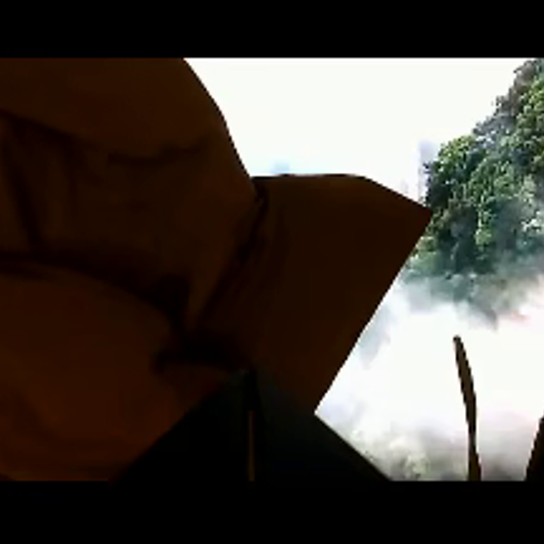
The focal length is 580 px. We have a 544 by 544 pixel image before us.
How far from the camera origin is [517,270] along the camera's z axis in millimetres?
438

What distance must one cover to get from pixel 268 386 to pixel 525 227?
1.144 feet

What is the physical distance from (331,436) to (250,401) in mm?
28

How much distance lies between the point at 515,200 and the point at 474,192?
2.8 centimetres

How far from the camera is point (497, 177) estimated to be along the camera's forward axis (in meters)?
0.432

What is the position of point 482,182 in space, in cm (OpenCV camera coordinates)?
(15.2, -6.4, 43.5)

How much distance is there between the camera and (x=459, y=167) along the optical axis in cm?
43.8

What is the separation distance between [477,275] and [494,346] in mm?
54

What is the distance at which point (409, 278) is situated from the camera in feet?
1.446

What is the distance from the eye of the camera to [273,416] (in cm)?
12.7

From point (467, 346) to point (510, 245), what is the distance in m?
0.080

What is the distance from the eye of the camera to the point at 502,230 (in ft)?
1.423

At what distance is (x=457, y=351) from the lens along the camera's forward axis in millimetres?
441

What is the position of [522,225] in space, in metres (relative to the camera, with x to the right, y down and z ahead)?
(0.181, -0.033, 0.434)

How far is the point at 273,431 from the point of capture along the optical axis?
0.121 metres

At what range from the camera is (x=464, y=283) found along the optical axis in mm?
440

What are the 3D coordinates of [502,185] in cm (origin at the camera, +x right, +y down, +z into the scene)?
(16.5, -6.2, 43.1)

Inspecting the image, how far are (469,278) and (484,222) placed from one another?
0.042 meters
